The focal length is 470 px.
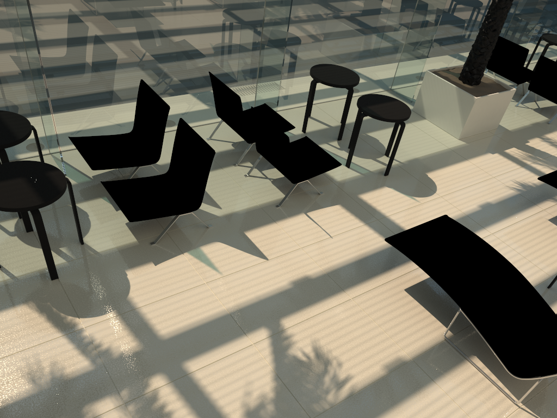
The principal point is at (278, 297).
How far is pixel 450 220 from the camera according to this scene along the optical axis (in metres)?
4.93

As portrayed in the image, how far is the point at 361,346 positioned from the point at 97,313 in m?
2.29

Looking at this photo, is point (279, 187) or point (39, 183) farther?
point (279, 187)

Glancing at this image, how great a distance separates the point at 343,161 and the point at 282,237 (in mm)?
1925

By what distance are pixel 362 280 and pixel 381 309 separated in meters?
0.41

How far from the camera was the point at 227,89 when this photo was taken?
17.8ft

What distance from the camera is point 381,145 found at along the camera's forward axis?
6.79m

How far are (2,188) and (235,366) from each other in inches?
92.3

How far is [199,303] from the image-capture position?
4.26 meters

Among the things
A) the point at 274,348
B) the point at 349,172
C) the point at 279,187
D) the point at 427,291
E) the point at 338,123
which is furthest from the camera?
the point at 338,123

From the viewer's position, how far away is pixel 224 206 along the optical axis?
531 cm

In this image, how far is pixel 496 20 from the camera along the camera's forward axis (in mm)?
6617

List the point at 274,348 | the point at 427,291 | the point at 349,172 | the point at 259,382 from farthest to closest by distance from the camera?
1. the point at 349,172
2. the point at 427,291
3. the point at 274,348
4. the point at 259,382

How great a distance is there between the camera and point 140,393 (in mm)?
3569

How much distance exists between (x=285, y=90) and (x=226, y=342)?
450cm

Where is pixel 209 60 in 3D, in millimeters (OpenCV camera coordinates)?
(-858, -2954, 5911)

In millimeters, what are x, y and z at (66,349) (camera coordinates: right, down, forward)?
(-1676, 413, 3742)

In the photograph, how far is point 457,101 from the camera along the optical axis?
278 inches

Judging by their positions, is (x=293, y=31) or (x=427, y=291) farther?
(x=293, y=31)

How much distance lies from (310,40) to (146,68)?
2439 millimetres

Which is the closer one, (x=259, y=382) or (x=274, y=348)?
(x=259, y=382)

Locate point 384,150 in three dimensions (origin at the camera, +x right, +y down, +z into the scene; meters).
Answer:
(1.50, -2.08, 6.71)

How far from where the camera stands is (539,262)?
539cm
